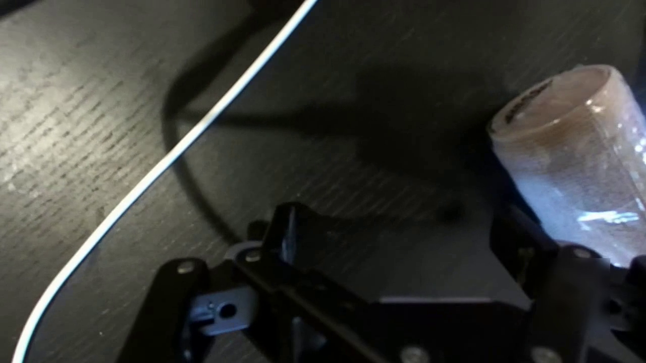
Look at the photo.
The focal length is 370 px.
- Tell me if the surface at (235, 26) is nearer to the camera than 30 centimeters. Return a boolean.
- true
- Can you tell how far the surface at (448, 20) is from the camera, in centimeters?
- The surface at (448, 20) sits about 16.3 centimeters away.
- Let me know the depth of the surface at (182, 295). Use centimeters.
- Roughly 9.5 centimeters.
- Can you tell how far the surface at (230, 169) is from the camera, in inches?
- The surface at (230, 169) sits about 6.1 inches away.
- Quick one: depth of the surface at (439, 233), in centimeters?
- Looks like 17.3 centimeters.
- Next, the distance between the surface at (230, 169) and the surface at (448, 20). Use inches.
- It comes to 4.5 inches.
